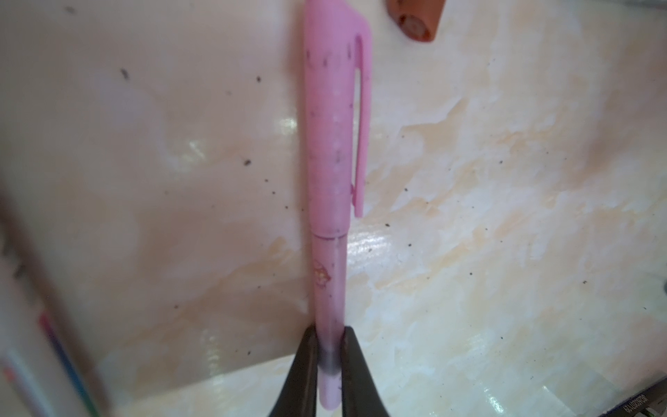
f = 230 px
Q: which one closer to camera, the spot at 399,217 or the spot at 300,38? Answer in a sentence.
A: Of the spot at 399,217 and the spot at 300,38, the camera is closer to the spot at 300,38.
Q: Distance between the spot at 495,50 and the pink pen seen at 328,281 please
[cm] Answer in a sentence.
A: In the real scene, the spot at 495,50 and the pink pen seen at 328,281 are separated by 9.7 centimeters, point to point.
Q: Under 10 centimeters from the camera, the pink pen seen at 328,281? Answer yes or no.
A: yes
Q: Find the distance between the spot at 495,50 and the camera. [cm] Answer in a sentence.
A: The estimated depth of the spot at 495,50 from the camera is 8.3 centimeters.
